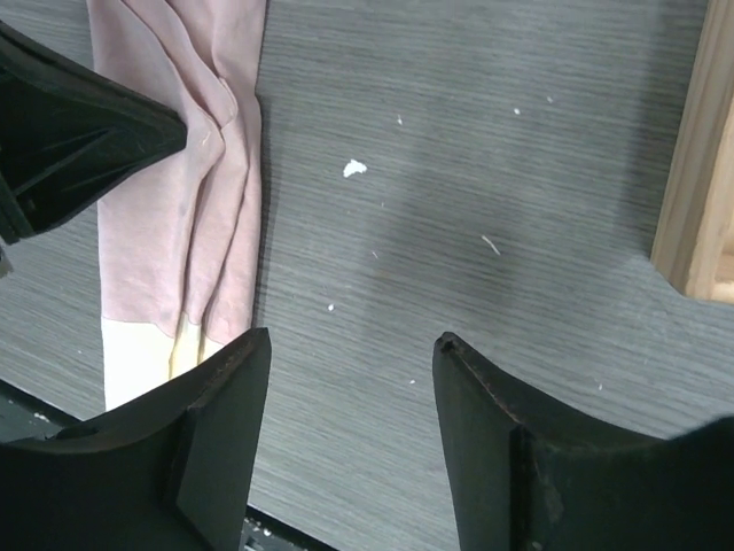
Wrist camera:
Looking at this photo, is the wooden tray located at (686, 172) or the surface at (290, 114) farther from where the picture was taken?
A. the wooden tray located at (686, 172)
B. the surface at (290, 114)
B. the surface at (290, 114)
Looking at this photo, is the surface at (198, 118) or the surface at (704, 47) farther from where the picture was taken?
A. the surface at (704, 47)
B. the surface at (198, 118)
B. the surface at (198, 118)
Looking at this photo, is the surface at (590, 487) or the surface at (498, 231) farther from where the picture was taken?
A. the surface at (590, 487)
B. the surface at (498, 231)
B. the surface at (498, 231)
